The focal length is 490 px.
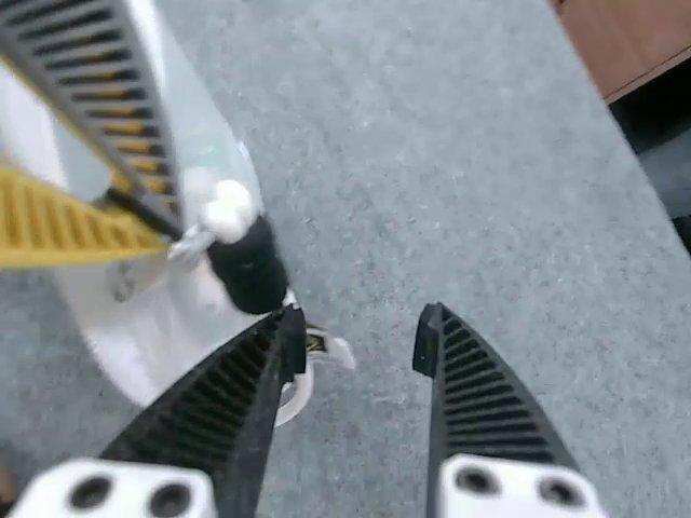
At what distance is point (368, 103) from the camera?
37.4 cm

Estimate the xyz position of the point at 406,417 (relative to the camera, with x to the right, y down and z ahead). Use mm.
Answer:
(44, 108, 325)

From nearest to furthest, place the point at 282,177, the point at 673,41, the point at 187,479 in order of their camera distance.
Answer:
1. the point at 187,479
2. the point at 282,177
3. the point at 673,41

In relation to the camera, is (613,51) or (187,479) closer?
(187,479)

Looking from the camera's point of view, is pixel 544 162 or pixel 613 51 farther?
pixel 613 51

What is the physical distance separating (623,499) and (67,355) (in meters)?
0.400

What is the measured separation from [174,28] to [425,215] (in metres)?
0.217

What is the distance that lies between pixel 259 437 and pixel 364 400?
0.738ft

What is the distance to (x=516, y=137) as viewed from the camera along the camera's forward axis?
421mm

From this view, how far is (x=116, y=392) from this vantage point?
269 millimetres

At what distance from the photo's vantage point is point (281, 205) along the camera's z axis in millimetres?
328

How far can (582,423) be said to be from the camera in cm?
37.5

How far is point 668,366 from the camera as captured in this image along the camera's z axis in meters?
0.422

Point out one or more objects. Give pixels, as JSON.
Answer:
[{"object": "pouch", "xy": [141, 313]}]

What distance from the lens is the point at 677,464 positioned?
40.0 centimetres

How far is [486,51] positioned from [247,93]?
22.4 centimetres

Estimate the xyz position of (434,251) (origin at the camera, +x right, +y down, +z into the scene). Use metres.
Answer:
(0.070, -0.001, 0.363)

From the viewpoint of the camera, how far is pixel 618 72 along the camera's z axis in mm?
1123
